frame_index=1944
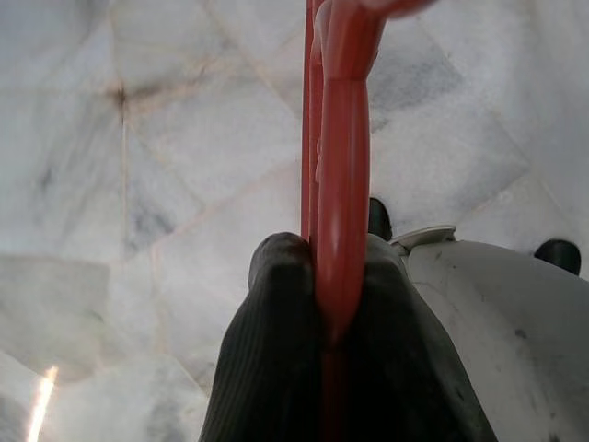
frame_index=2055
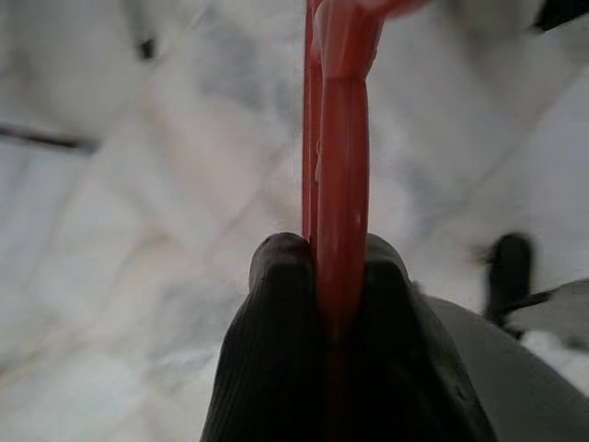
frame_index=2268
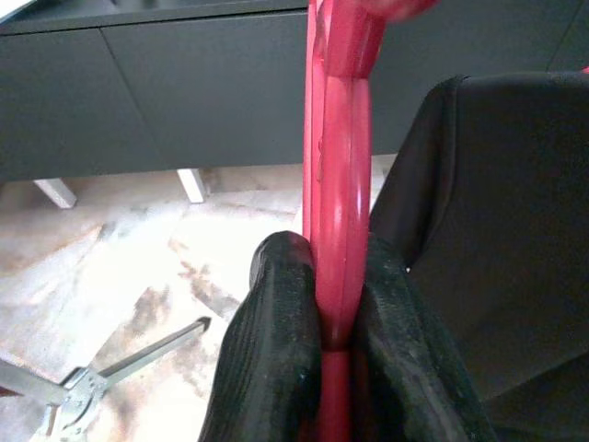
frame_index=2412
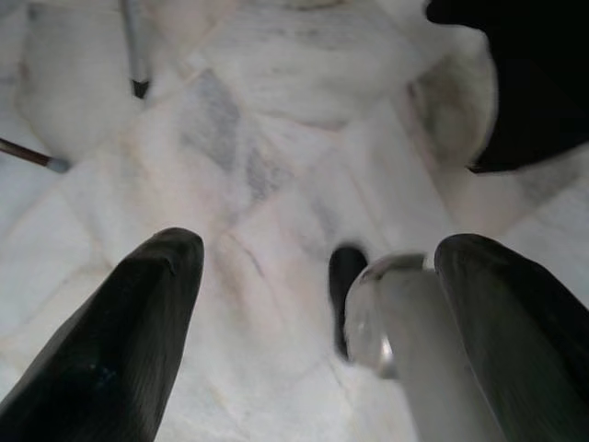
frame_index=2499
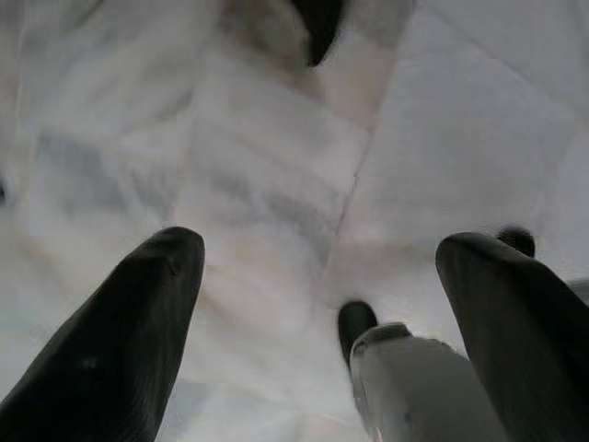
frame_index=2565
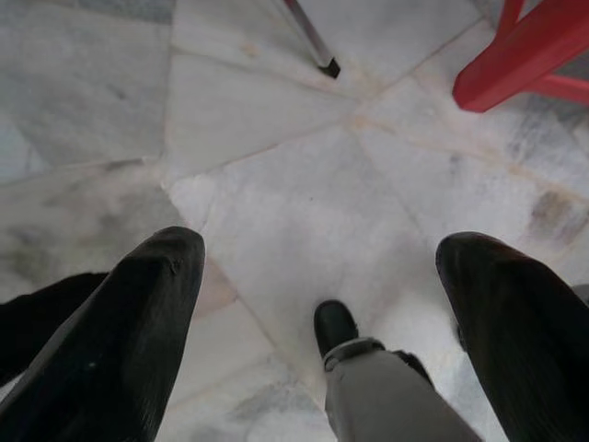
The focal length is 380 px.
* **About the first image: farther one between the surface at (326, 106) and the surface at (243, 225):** the surface at (243, 225)
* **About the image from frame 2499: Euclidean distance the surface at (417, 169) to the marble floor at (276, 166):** 23.8 cm
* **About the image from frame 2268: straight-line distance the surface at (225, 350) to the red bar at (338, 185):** 3.3 cm
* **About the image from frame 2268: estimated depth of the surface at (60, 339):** 84.8 cm
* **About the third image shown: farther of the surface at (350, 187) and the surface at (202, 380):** the surface at (202, 380)
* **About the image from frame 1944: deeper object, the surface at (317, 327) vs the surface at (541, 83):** the surface at (541, 83)
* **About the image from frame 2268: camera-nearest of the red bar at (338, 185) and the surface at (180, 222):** the red bar at (338, 185)
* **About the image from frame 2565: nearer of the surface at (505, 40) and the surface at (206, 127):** the surface at (505, 40)
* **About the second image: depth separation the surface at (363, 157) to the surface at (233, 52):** 56.9 cm
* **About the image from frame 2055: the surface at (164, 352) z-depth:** 67.9 cm
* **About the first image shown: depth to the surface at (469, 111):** 60.0 cm
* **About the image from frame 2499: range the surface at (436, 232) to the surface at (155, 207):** 48.0 cm
